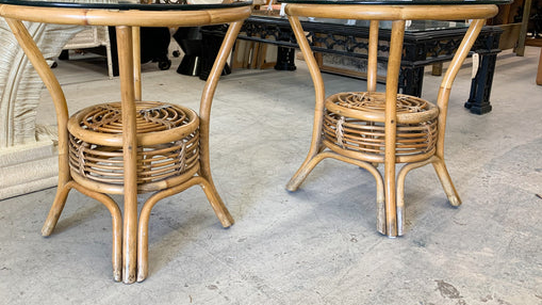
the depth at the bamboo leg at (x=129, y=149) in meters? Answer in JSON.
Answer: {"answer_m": 1.24}
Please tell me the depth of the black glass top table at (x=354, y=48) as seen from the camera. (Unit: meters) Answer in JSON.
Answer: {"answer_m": 2.42}
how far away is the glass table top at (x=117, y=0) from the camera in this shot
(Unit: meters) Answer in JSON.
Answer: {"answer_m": 1.23}
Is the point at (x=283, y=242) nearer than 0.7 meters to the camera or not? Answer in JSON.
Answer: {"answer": false}
